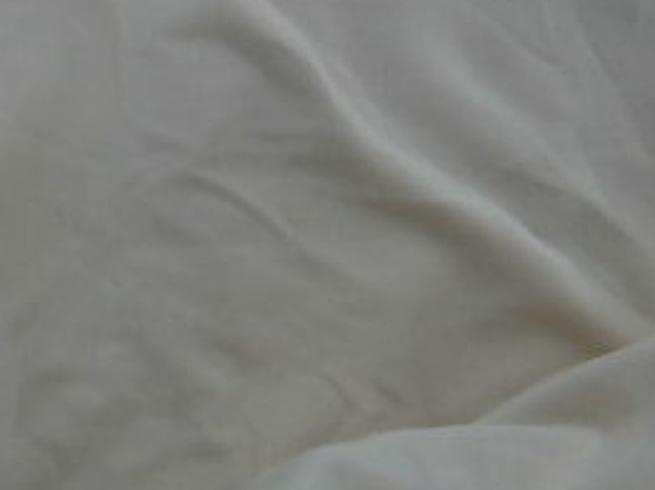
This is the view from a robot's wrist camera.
camera-nearest of point [146, 248] and point [598, 128] ... point [146, 248]
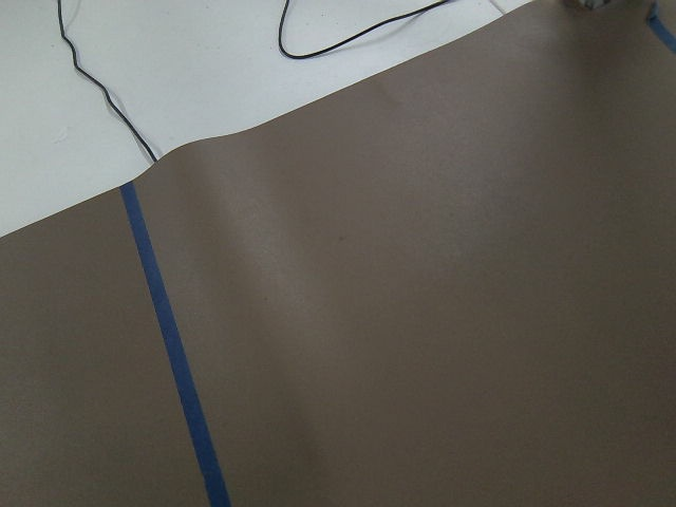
camera-nearest of point [537, 423] and point [335, 186] ... point [537, 423]
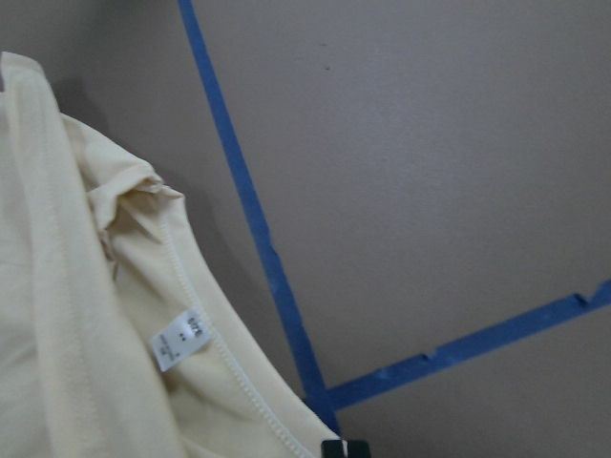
camera-nearest of point [159, 386] and point [99, 31] ... point [159, 386]
